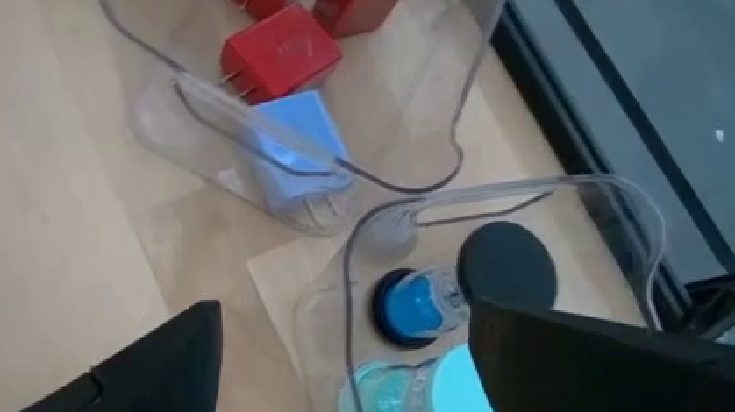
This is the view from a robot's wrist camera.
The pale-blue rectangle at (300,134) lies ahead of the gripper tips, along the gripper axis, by 21.6 centimetres.
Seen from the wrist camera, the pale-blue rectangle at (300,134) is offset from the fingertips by 1.0 centimetres left.
